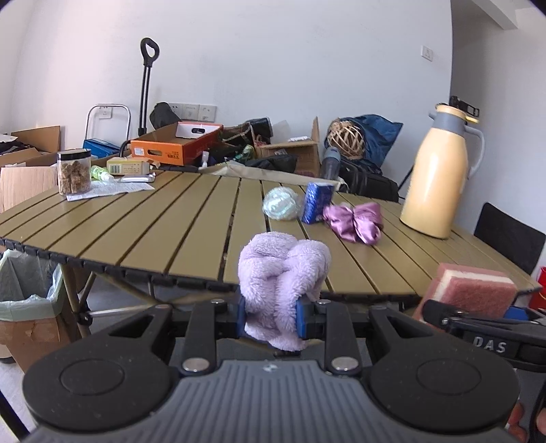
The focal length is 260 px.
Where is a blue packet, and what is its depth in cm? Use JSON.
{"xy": [316, 202], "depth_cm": 44.2}
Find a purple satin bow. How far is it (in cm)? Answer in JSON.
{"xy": [355, 222], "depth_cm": 41.6}
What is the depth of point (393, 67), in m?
1.121
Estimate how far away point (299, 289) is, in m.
0.121
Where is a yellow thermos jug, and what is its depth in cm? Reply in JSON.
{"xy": [440, 173], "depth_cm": 46.7}
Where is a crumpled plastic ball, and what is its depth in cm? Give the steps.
Pixel: (280, 203)
Edge pixels: (263, 203), (301, 203)
Size in the image = 301 - 263 = 38 px
Real size: about 6.8 cm
Depth = focal length * real size / size in the image = 260 * 6.8 / 38 = 46.5 cm
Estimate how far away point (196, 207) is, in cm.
45.5
